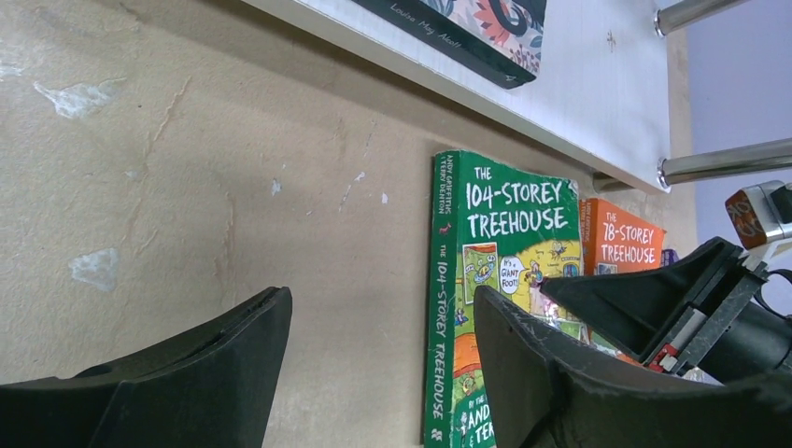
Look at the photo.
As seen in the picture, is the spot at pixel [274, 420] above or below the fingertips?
Below
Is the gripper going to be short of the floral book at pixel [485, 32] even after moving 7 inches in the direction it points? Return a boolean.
False
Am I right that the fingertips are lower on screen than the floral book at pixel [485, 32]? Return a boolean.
True
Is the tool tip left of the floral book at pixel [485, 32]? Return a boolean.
True
